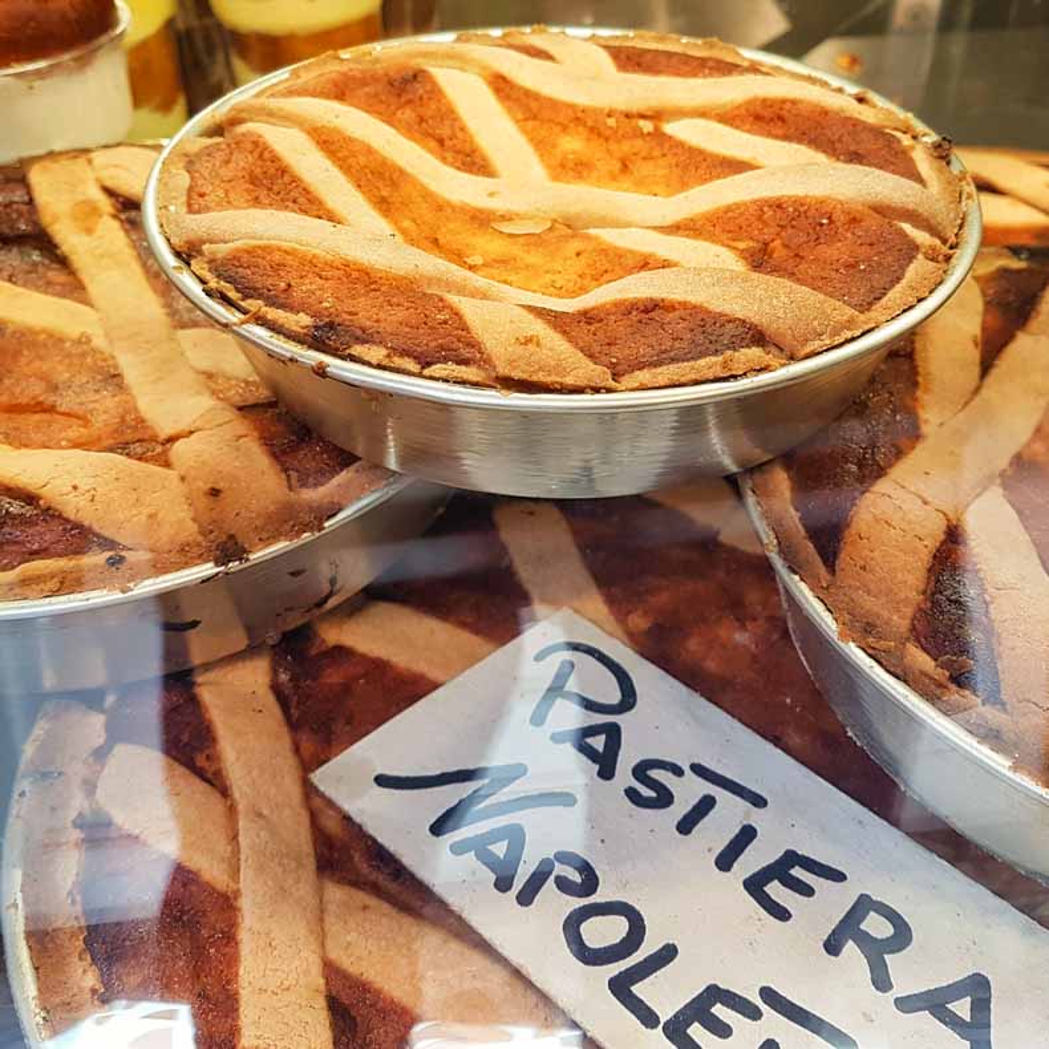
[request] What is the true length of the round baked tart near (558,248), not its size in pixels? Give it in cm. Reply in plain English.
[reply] Judging from the image, the round baked tart near (558,248) is about 25.5 cm long.
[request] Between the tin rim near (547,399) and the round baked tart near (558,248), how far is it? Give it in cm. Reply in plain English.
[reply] The segment joining the round baked tart near (558,248) and the tin rim near (547,399) has a length of 8.7 cm.
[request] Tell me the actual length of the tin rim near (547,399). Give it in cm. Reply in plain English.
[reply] The estimate for the length of the tin rim near (547,399) is 22.6 cm.
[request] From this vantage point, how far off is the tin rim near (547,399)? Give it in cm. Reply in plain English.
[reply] The depth of the tin rim near (547,399) is 45.6 cm.
